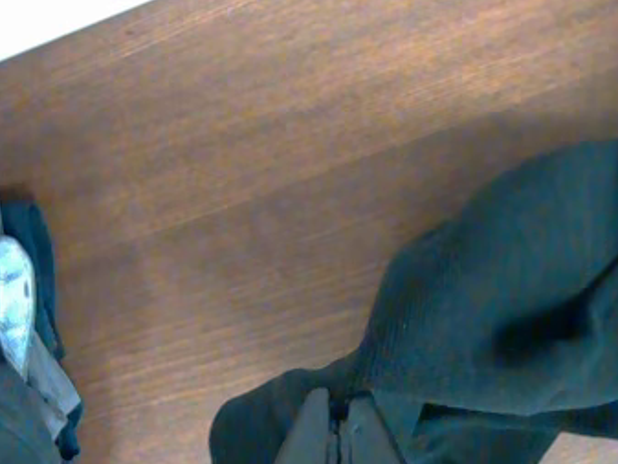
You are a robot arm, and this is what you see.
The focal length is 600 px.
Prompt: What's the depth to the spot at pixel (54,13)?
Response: 0.38 m

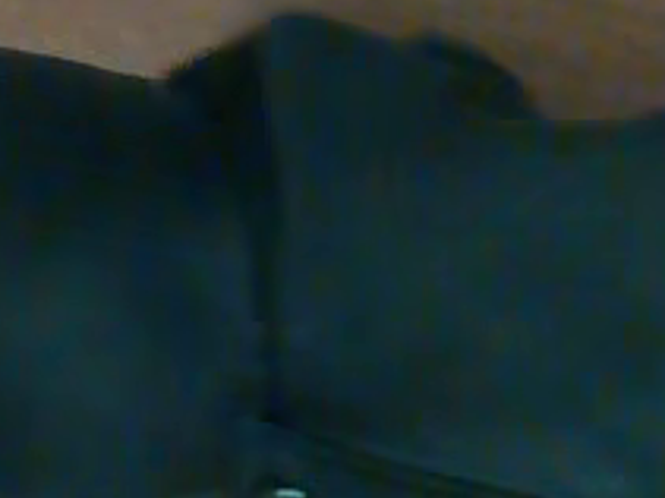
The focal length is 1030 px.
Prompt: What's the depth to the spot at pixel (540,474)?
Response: 0.18 m

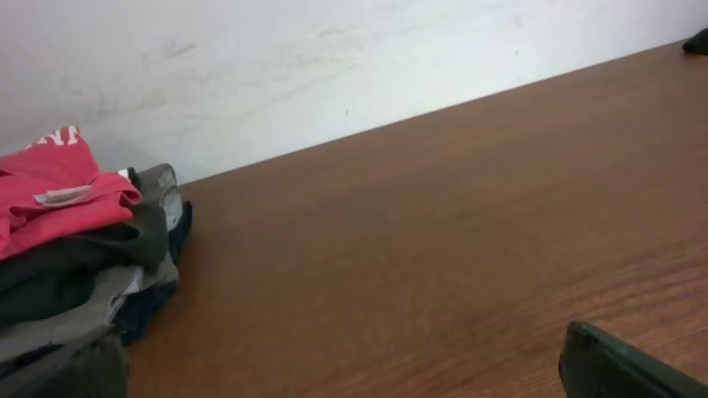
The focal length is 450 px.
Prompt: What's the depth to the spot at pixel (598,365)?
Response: 0.08 m

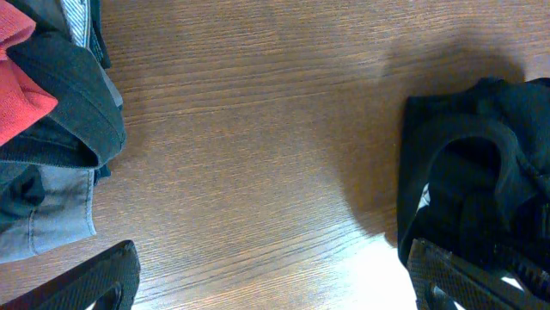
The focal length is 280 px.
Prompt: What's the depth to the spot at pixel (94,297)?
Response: 0.07 m

